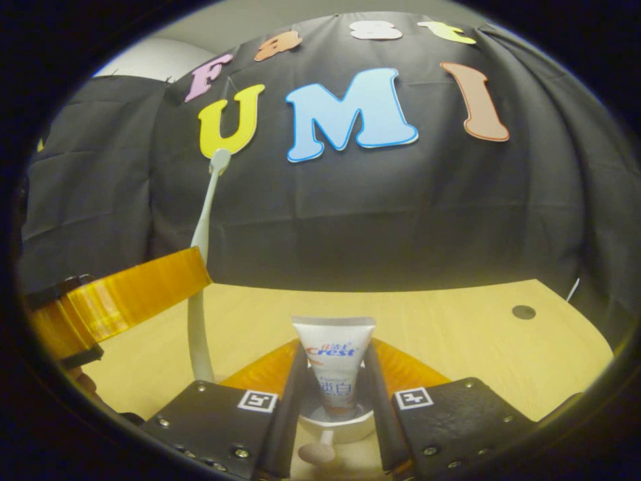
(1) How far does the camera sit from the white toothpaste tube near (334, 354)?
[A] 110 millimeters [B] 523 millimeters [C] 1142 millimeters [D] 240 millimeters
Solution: A
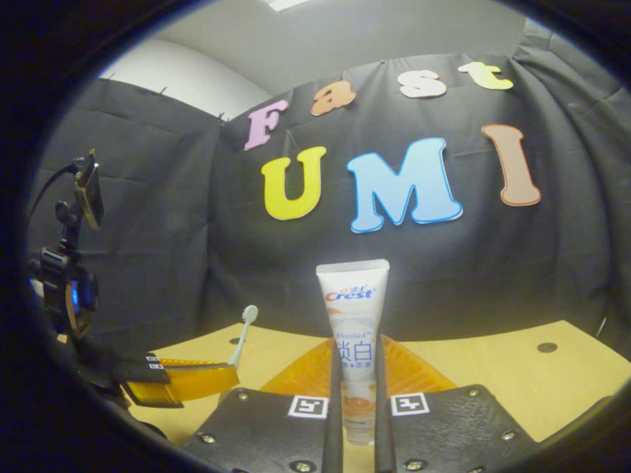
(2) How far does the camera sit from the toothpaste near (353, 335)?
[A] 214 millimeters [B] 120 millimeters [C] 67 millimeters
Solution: B
